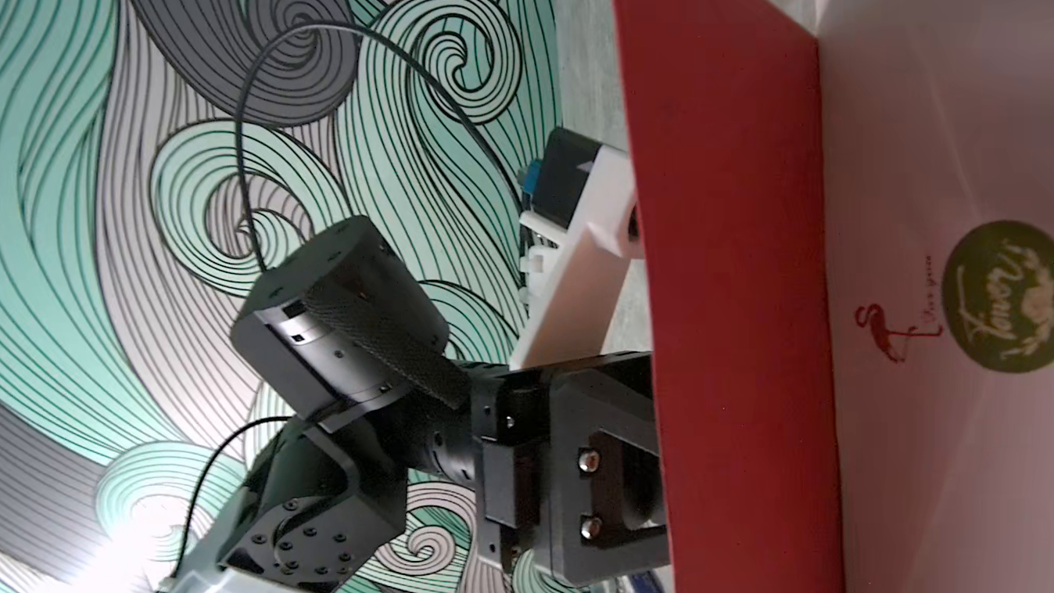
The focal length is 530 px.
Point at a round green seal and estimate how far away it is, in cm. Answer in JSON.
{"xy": [1006, 277], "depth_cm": 10.6}
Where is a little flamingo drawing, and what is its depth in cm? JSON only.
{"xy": [871, 316], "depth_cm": 14.7}
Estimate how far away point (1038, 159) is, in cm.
9.6
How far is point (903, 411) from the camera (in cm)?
14.1
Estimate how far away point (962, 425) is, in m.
0.123
